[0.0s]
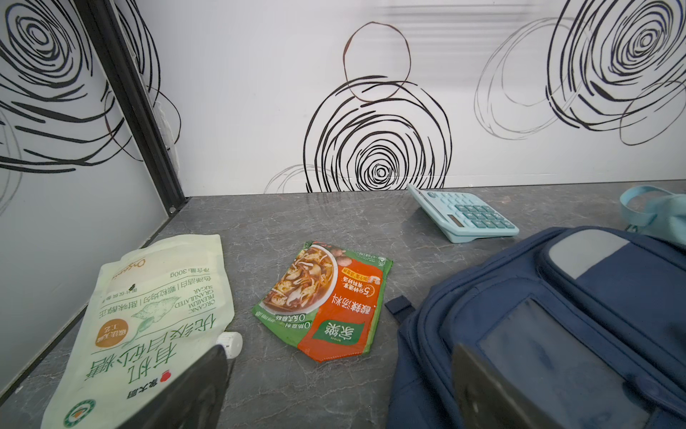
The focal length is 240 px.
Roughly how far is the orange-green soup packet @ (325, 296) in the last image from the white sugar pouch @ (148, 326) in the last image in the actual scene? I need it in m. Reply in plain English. About 0.180 m, straight-line.
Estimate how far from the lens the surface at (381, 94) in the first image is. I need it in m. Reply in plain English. Somewhere near 0.456 m.
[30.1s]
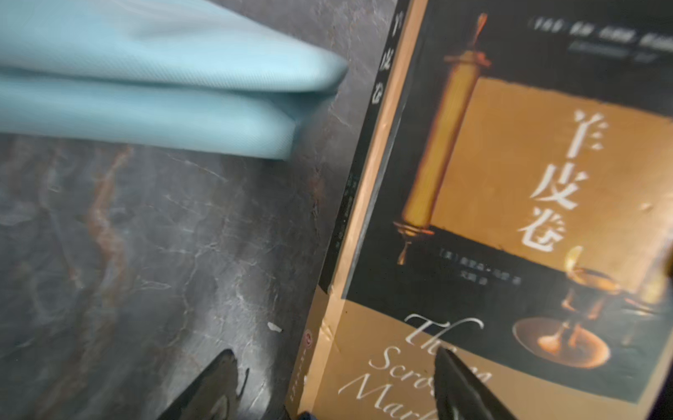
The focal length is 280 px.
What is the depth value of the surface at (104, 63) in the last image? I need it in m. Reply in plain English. It's 0.075 m away.
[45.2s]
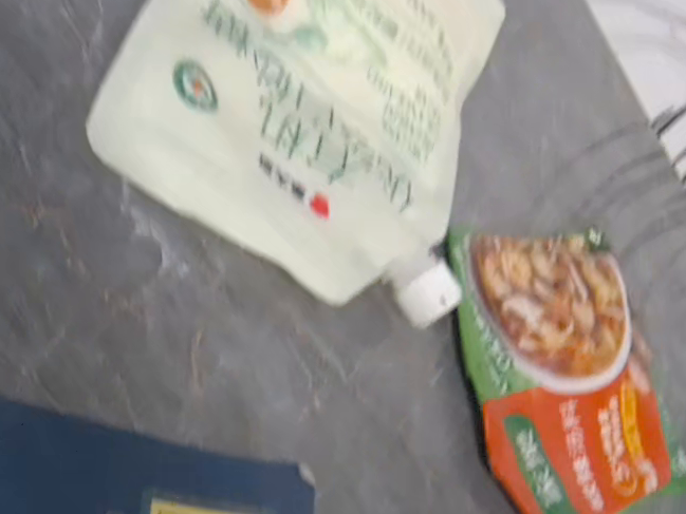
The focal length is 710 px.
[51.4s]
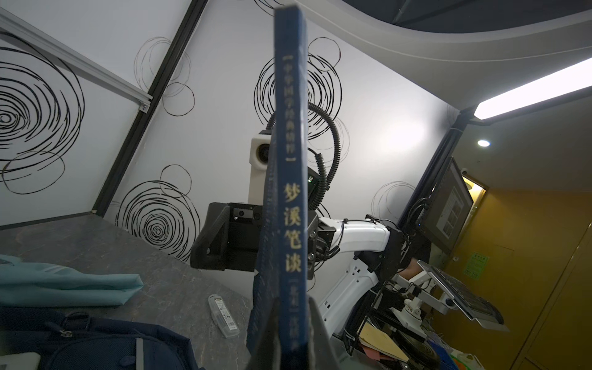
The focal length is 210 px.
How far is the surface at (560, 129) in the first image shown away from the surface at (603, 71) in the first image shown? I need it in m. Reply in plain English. Close to 0.104 m.
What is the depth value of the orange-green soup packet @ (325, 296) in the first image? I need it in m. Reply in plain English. I'd estimate 0.266 m.
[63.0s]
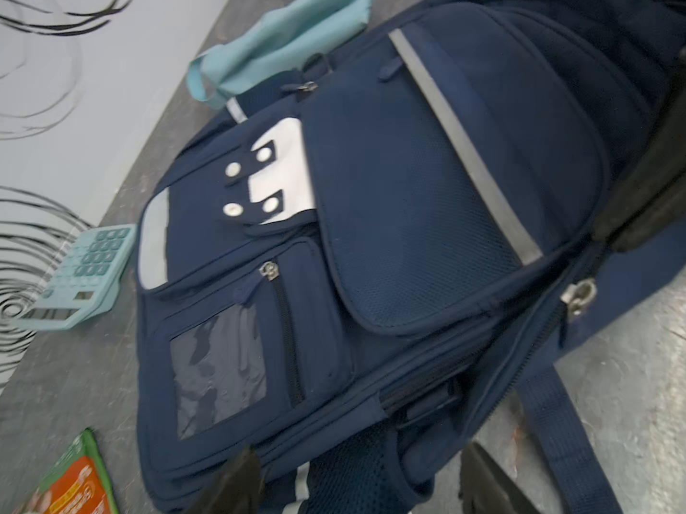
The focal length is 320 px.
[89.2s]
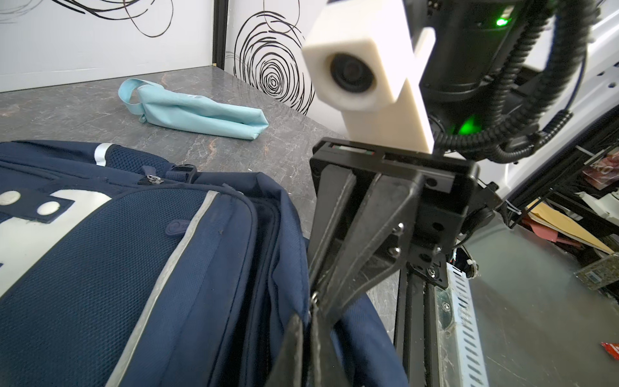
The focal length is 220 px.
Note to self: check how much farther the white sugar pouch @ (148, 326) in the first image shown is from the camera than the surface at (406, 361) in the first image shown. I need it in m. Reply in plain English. Estimated 0.055 m.
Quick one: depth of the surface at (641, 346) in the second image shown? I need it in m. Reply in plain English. The surface at (641, 346) in the second image shown sits about 0.106 m away.
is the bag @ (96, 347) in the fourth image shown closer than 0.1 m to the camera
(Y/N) N.
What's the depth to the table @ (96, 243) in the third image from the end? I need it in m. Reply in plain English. I'd say 0.597 m.
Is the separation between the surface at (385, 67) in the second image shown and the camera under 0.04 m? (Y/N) N.
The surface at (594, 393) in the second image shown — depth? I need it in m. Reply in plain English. 0.111 m from the camera.
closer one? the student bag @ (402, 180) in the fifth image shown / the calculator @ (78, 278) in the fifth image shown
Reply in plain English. The student bag is nearer.
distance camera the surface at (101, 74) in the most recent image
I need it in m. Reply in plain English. 0.495 m or so.
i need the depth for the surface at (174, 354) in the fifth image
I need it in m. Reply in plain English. 0.258 m or so.
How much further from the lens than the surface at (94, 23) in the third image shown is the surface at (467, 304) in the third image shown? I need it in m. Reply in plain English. By about 0.079 m.
